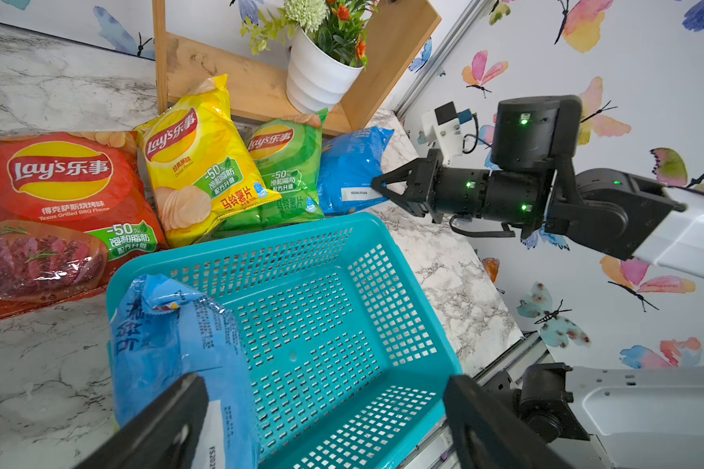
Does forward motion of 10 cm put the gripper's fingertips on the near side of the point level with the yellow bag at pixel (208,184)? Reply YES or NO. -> YES
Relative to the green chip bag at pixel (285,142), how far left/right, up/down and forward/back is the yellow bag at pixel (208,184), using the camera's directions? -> left 8.1 cm / down 7.3 cm / back 8.2 cm
